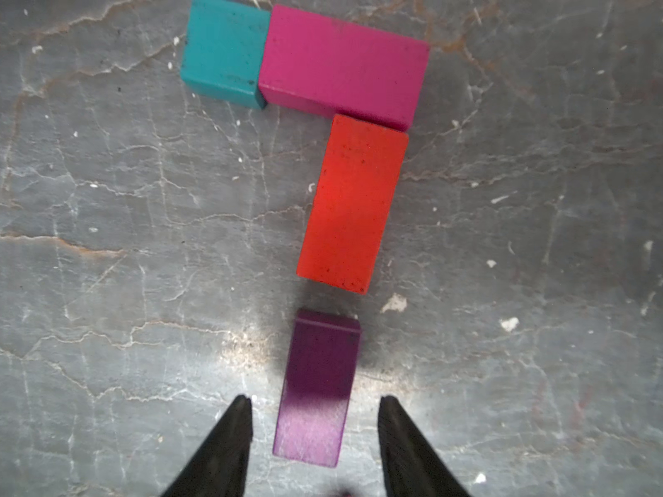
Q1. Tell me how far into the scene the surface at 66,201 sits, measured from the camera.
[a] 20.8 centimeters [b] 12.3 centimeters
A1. [b] 12.3 centimeters

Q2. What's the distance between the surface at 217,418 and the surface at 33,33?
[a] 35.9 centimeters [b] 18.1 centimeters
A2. [b] 18.1 centimeters

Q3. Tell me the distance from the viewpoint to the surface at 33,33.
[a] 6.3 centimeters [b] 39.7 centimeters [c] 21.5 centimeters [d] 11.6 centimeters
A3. [d] 11.6 centimeters

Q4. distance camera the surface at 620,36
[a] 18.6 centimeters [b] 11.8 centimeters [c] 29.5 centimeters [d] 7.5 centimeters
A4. [b] 11.8 centimeters

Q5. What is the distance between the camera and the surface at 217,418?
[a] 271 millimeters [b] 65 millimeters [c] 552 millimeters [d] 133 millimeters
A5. [d] 133 millimeters

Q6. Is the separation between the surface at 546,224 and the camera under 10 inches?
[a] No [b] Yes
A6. [b] Yes

